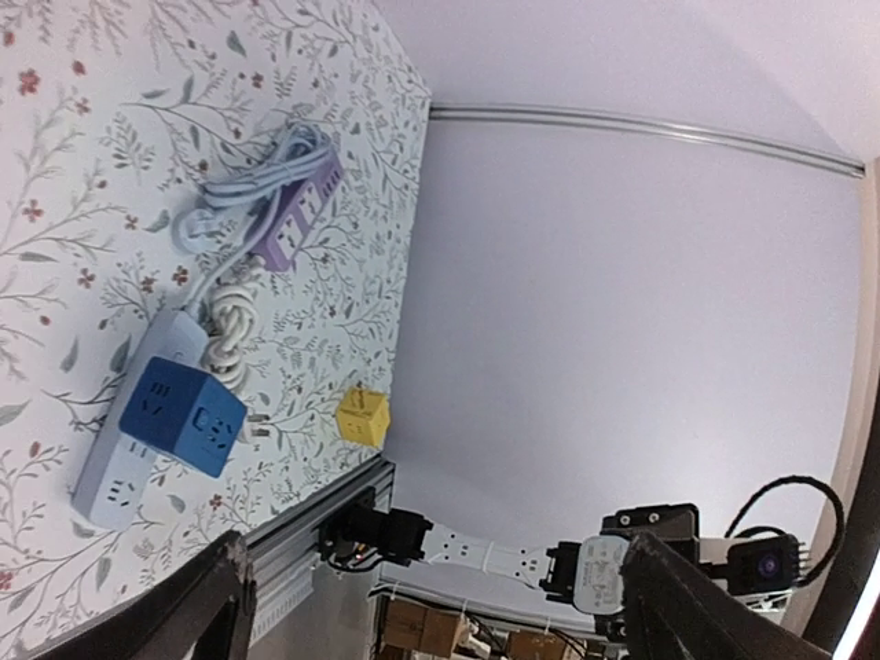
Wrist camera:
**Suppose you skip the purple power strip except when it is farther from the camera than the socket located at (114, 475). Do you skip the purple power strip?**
No.

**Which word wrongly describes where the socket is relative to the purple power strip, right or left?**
Right.

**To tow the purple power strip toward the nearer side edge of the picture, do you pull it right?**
No.

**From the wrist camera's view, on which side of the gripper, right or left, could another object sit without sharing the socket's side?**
Right.

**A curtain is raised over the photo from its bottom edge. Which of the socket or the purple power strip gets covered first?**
The socket.

